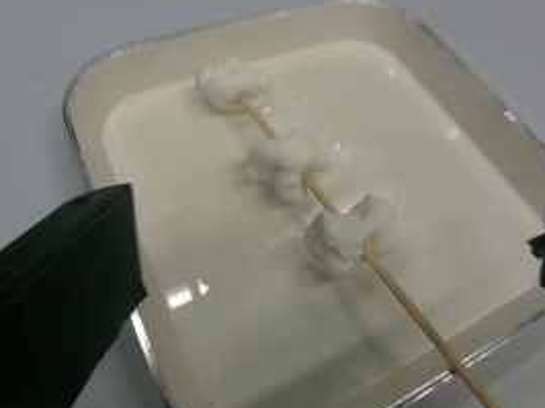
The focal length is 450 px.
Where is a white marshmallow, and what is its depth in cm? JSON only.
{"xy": [228, 80], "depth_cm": 16.8}
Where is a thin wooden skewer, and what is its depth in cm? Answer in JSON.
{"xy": [246, 101], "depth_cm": 17.0}
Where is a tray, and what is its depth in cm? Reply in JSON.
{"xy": [287, 351], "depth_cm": 12.9}
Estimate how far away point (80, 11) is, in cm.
20.3
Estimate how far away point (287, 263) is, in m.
0.145
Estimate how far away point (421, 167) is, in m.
0.173
